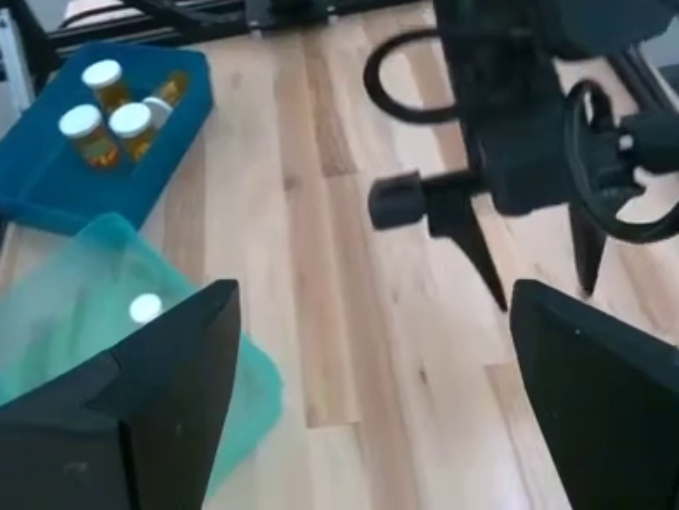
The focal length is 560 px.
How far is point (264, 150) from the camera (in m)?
0.669
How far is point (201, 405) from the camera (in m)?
0.085
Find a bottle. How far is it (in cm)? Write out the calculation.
Position in the image: (82, 129)
Endpoints: (73, 108), (102, 167)
Size in pixels = sqrt((102 - 73)^2 + (167 - 108)^2) = 66 px
Actual size: about 7.5 cm
Distance = focal length * actual size / size in pixels = 560 * 7.5 / 66 = 63.6 cm
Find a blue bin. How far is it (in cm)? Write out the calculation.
Position in the image: (32, 179)
Endpoints: (34, 226), (183, 50)
Size in pixels = sqrt((183 - 34)^2 + (226 - 50)^2) = 231 px
Actual size: about 27.0 cm
Distance = focal length * actual size / size in pixels = 560 * 27.0 / 231 = 65.5 cm
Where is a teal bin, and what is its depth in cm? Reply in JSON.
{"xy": [56, 320], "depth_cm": 55.7}
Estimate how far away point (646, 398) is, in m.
0.063
